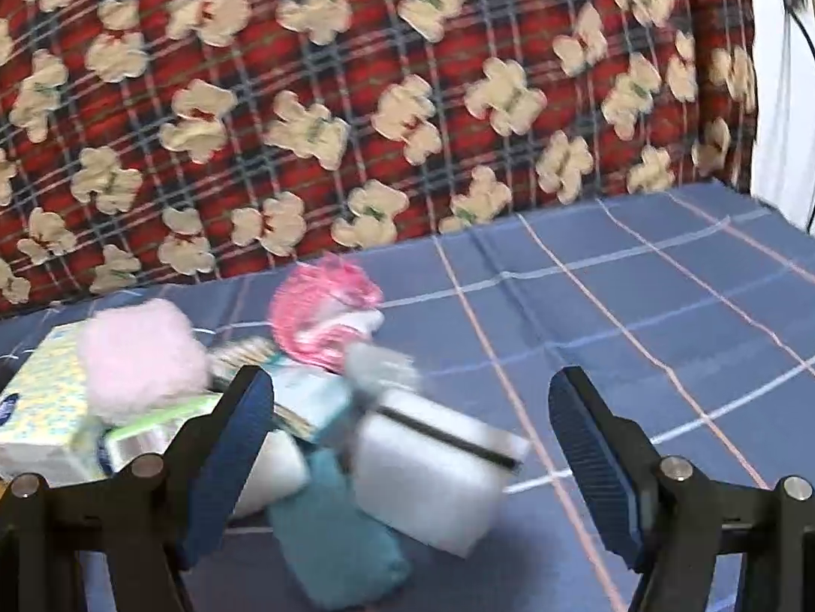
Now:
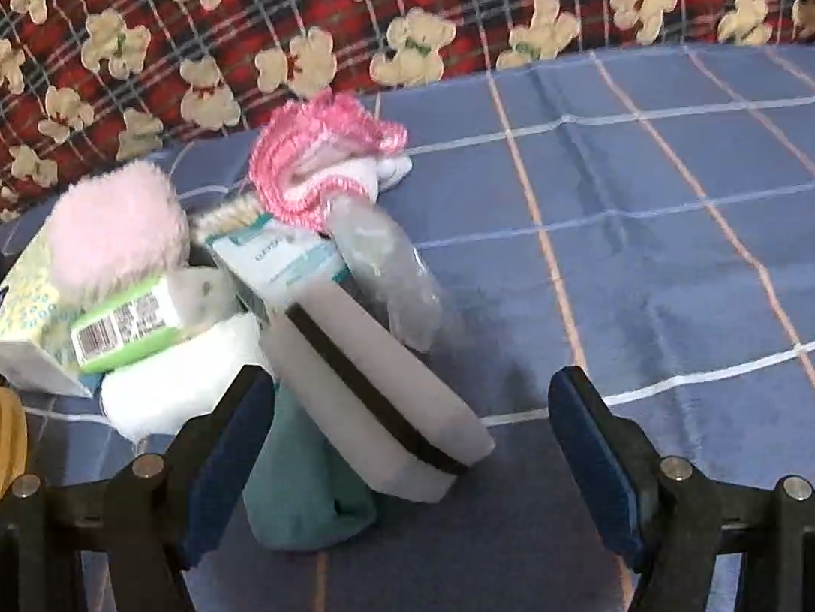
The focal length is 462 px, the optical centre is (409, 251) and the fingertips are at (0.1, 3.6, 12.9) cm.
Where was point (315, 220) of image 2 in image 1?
[322, 359]
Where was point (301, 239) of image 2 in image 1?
[318, 374]
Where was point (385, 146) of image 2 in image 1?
[368, 301]
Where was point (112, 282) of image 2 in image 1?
[149, 402]
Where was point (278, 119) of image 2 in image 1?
[296, 279]
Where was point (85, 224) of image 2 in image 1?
[120, 347]
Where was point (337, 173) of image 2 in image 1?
[341, 323]
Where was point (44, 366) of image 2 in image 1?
[67, 470]
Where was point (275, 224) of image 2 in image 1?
[290, 362]
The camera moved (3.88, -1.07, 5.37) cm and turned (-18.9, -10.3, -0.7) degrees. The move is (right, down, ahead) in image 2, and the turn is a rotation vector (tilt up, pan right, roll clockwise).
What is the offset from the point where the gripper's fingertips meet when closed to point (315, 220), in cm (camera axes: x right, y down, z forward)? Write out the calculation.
Match in image 1: (322, 359)
Lens distortion: small
Without the rotation = (322, 359) rotated by (18.9, 10.3, 0.7) degrees = (407, 203)
Parallax in x = 407 − 315 = 92 px
Pixels from centre = 407 − 409 = -2 px
Depth = (focal length × move right − pixels from centre × move ahead) / parallax = (462 × 3.88 − (-2) × 5.37) / 92 = (1792.56 − (-10.74)) / 92 = 1803.3 / 92 = 19.6 cm
Right of the camera = (x − centre x) × depth / focal length = (315 − 409) × 19.6 / 462 = -4.0 cm
Down from the camera = (y − centre y) × depth / focal length = (220 − 251) × 19.6 / 462 = -1.3 cm
Offset = (right, down, depth) − fingertips = (-4.0, -1.3, 19.6) − (0.1, 3.6, 12.9) = (-4.1, -4.9, 6.7) cm
Between the fingers? no
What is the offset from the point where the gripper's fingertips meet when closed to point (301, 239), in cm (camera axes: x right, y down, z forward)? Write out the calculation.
Match in image 1: (318, 374)
Lens distortion: small
Without the rotation = (318, 374) rotated by (18.9, 10.3, 0.7) degrees = (404, 217)
Parallax in x = 404 − 301 = 103 px
Pixels from centre = 404 − 409 = -5 px
Depth = (focal length × move right − pixels from centre × move ahead) / parallax = (462 × 3.88 − (-5) × 5.37) / 103 = (1792.56 − (-26.85)) / 103 = 1819.41 / 103 = 17.7 cm
Right of the camera = (x − centre x) × depth / focal length = (301 − 409) × 17.7 / 462 = -4.1 cm
Down from the camera = (y − centre y) × depth / focal length = (239 − 251) × 17.7 / 462 = -0.5 cm
Offset = (right, down, depth) − fingertips = (-4.1, -0.5, 17.7) − (0.1, 3.6, 12.9) = (-4.2, -4.1, 4.8) cm
Between the fingers? no
